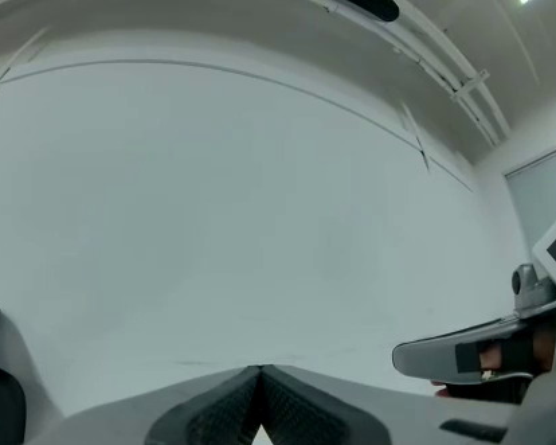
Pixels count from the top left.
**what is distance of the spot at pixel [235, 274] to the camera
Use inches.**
19.6 inches from the camera.

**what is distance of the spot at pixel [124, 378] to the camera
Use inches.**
11.7 inches from the camera.

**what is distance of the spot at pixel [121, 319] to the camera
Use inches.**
13.9 inches from the camera.

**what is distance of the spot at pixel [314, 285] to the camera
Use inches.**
22.6 inches from the camera.

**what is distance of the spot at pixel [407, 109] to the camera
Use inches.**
54.3 inches from the camera.

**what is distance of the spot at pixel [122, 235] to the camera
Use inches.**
16.8 inches from the camera.

